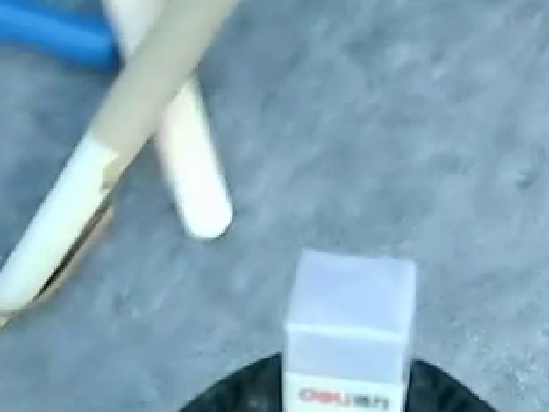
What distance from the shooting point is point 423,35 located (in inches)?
6.71

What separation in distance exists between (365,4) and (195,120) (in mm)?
46

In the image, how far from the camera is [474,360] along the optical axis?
0.685 feet

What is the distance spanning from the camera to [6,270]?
0.21 meters

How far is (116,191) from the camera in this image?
0.20 metres

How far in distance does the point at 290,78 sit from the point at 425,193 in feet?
0.14

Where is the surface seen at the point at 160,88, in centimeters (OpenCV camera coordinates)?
(-2.3, -2.5, 17.2)

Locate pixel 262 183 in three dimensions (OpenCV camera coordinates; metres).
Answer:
(-0.003, -0.006, 0.194)

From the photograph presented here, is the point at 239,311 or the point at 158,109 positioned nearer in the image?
the point at 158,109

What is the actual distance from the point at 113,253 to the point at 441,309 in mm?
86

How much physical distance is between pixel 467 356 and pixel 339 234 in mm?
51

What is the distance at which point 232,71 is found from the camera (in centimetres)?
18.2

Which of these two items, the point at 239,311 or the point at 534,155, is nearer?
the point at 534,155

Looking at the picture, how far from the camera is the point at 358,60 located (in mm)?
175

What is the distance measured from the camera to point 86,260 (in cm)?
21.3

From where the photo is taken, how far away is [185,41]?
6.60 inches

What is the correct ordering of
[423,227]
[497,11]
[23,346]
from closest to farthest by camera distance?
[497,11]
[423,227]
[23,346]

